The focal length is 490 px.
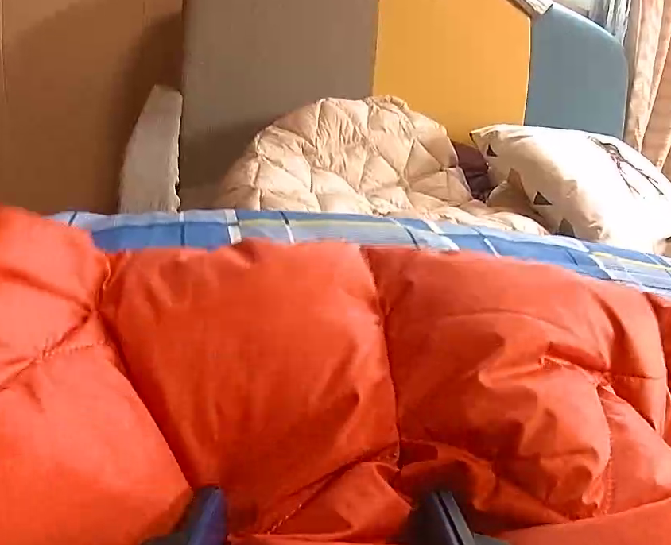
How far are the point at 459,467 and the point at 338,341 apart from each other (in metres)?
0.044

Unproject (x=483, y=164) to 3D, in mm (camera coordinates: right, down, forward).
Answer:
(290, -224, 938)

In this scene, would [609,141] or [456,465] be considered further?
[609,141]

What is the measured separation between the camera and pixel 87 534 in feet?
0.269

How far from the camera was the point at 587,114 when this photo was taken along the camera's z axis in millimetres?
1141

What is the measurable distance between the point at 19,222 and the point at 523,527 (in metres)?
0.173

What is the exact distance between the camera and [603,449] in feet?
0.333

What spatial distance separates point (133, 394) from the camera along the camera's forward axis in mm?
115

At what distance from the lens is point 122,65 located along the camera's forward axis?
1133 millimetres

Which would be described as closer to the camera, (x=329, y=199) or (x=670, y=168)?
(x=329, y=199)

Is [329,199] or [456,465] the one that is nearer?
[456,465]

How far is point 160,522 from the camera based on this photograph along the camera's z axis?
0.302 feet

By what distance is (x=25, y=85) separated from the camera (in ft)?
3.535

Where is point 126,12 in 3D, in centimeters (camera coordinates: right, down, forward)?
(-51.4, -70.3, 106.8)

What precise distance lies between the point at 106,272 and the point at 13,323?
39mm

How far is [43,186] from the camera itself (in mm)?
1221

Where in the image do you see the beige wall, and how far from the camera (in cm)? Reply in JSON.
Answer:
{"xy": [28, 24], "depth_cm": 100.0}

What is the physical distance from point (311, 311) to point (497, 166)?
821 mm
